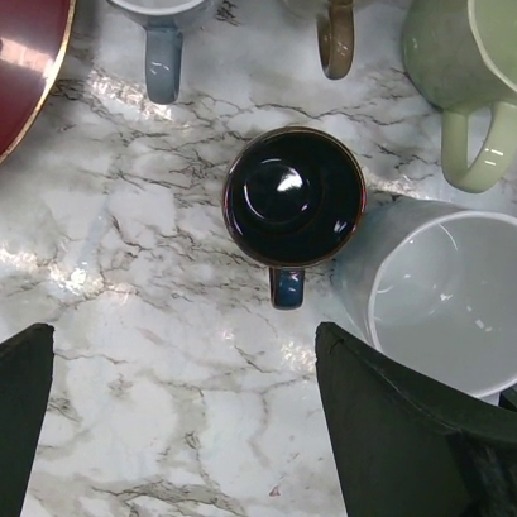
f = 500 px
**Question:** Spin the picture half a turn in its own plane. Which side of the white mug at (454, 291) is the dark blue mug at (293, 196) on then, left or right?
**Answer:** Right

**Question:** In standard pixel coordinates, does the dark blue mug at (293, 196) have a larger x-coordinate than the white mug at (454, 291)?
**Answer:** No

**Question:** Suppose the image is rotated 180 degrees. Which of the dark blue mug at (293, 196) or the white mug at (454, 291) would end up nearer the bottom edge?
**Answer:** The dark blue mug

